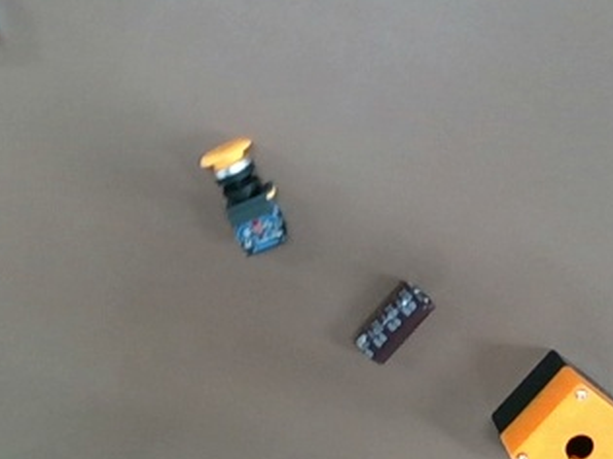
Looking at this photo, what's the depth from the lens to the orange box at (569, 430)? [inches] 21.6
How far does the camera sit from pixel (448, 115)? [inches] 21.8
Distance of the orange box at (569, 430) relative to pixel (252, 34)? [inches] 14.5
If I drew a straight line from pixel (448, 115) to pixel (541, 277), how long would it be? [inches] 5.8
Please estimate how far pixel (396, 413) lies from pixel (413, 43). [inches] 11.5
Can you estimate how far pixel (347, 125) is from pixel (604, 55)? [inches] 7.7
